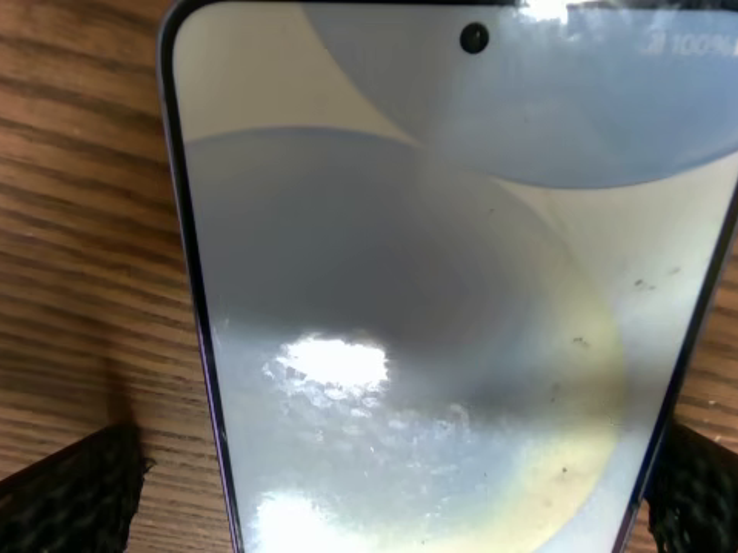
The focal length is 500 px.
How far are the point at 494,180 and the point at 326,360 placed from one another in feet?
0.12

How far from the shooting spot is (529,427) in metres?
0.08

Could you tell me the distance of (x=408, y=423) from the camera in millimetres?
82

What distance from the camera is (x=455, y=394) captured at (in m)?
0.08

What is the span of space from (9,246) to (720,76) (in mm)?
104

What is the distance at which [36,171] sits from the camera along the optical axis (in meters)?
0.07

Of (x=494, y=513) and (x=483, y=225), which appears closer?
(x=483, y=225)

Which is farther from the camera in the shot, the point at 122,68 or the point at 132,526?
the point at 132,526

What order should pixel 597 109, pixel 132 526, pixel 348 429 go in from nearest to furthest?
pixel 597 109
pixel 348 429
pixel 132 526

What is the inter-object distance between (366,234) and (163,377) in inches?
1.91

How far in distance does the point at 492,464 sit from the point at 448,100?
6.0cm

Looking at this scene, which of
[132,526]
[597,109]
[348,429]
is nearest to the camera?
[597,109]

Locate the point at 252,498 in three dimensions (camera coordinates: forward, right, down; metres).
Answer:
(0.093, -0.022, 0.041)

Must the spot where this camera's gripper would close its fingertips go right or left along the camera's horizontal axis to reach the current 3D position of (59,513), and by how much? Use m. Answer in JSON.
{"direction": "left", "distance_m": 0.048}

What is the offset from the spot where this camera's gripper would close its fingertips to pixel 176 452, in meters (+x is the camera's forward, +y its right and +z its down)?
(0.003, -0.039, 0.001)

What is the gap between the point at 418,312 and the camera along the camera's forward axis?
0.07m

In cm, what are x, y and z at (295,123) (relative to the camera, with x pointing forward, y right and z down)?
(6.4, -0.9, -1.9)

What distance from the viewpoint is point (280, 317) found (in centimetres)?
7.5

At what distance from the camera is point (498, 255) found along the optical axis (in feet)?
0.23

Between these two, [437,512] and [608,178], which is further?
[437,512]

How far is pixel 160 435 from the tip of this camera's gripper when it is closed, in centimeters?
4.1

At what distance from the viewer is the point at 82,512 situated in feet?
0.27

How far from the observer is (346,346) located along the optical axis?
0.08 metres

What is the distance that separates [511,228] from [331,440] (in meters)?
0.05

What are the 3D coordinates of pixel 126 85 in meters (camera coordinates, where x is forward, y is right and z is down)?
(0.069, -0.033, -0.026)

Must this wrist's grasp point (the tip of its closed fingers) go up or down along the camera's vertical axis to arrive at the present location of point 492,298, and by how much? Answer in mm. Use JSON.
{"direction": "up", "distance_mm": 31}
